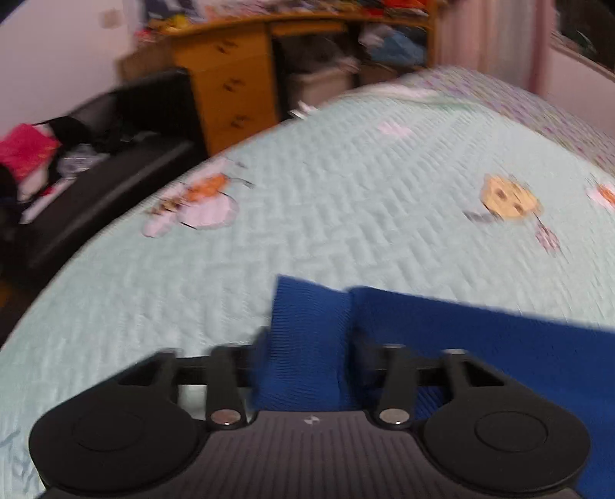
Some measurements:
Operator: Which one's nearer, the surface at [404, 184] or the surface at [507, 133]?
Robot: The surface at [404, 184]
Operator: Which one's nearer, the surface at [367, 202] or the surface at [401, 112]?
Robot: The surface at [367, 202]
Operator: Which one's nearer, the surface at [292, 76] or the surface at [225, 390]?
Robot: The surface at [225, 390]
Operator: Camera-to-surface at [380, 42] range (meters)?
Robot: About 1.399 metres
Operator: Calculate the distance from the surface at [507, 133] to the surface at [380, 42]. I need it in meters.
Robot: About 1.577 metres
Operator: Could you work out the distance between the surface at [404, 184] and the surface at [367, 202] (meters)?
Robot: About 0.051 metres
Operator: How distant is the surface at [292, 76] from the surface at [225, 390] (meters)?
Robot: About 1.760 metres
